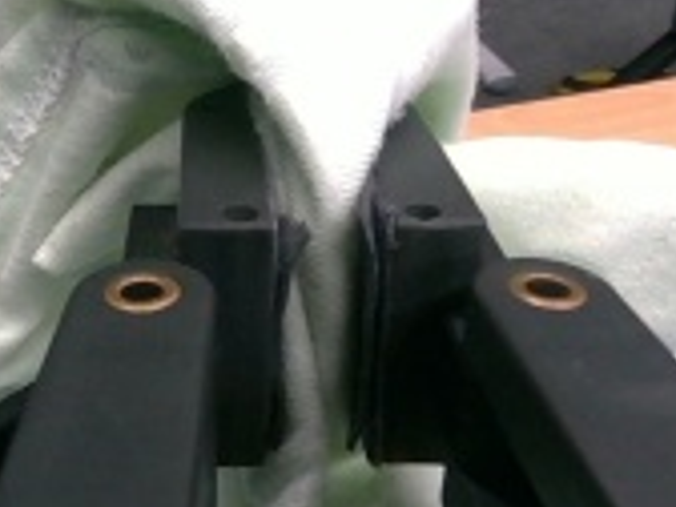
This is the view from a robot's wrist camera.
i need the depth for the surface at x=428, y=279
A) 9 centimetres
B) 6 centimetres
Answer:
A
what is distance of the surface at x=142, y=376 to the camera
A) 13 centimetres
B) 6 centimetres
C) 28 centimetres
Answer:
B
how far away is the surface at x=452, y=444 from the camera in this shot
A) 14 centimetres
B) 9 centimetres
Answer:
B
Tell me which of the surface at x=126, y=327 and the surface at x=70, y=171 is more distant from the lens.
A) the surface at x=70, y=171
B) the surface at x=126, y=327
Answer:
A
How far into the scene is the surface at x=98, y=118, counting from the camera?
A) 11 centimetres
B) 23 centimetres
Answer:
A
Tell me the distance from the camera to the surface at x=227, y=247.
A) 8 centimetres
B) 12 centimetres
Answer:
A
